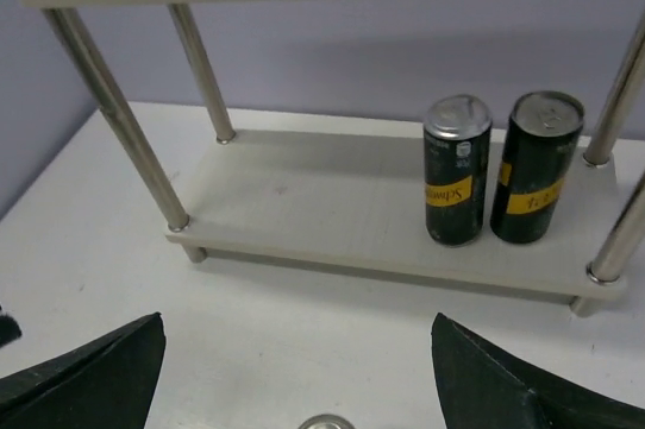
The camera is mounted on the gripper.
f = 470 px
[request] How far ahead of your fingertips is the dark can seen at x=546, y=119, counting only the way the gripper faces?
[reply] 24.5 centimeters.
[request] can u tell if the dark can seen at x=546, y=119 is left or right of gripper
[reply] Right.
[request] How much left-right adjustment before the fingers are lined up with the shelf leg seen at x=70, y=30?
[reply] Left by 18.9 centimeters.
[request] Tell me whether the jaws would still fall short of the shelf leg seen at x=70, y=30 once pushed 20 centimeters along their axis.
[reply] Yes.
